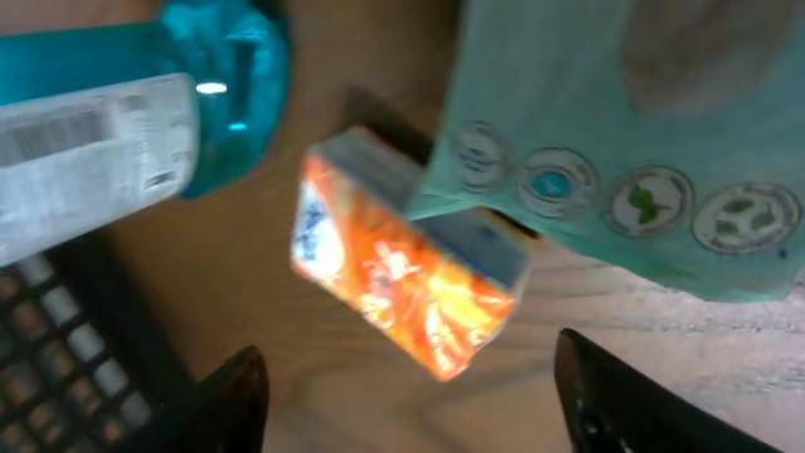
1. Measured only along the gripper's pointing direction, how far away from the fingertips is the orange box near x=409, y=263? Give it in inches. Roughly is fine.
1
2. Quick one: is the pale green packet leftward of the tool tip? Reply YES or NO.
NO
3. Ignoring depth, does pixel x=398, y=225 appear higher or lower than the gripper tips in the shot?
higher
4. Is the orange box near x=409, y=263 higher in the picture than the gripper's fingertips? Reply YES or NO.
YES
